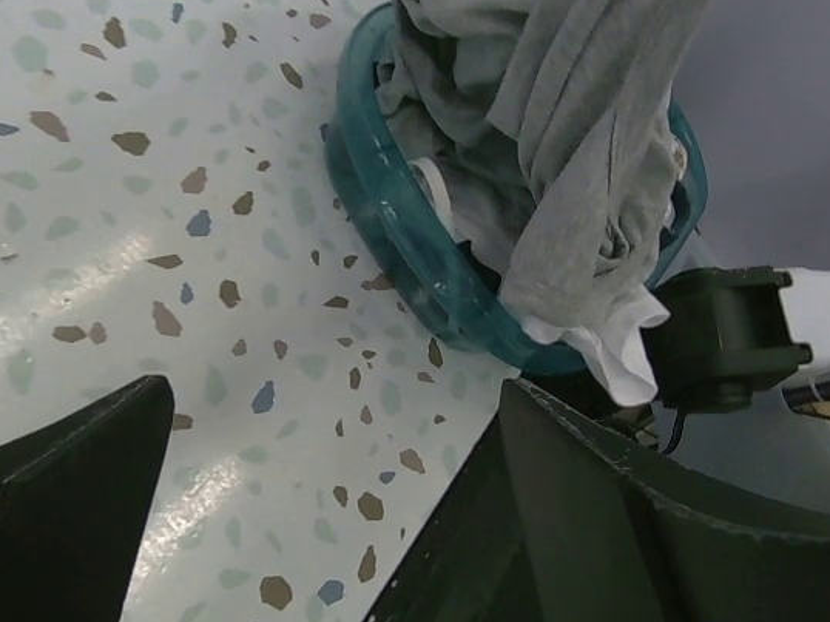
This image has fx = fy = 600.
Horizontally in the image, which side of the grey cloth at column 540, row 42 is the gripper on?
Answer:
left
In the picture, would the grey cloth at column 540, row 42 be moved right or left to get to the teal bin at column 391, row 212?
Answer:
left
